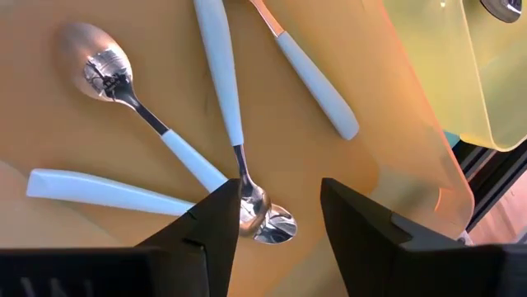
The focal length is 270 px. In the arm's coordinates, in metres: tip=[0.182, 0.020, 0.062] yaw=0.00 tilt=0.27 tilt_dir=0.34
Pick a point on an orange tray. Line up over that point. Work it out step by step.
Orange tray: at (67, 115)
Going straight down, the gripper lands at: (252, 149)
Gap right in the picture ≈ -0.099 m
Gap up in the picture ≈ 0.026 m
Picture right, in the arm's axes = (cos(yaw), sin(yaw)) = (cos(0.00), sin(0.00)) = (1.000, 0.000)
Picture up, in the arm's axes = (-sin(yaw), cos(yaw)) = (0.000, 1.000)
Move = gap right × picture right + gap up × picture up = -0.099 × (1.000, 0.000) + 0.026 × (0.000, 1.000) = (-0.099, 0.026) m
Goal = tip + move = (0.182, 0.020) + (-0.099, 0.026) = (0.083, 0.046) m
Distance to move = √((-0.099)² + 0.026²) = 0.102 m
Already lined up (within 0.02 m)? 0.102 ≥ 0.02, so no
